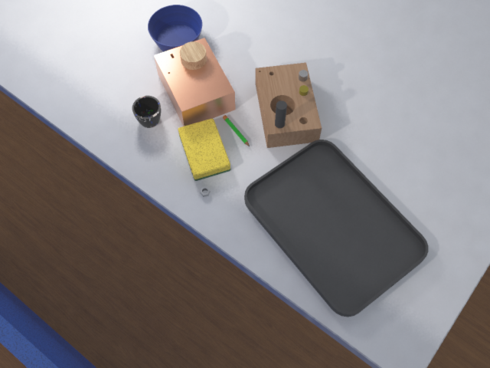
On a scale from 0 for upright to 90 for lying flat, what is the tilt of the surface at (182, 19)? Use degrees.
19
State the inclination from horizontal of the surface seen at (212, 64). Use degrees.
0
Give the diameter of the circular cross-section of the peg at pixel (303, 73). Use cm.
1.7
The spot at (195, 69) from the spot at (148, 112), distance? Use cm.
12.9
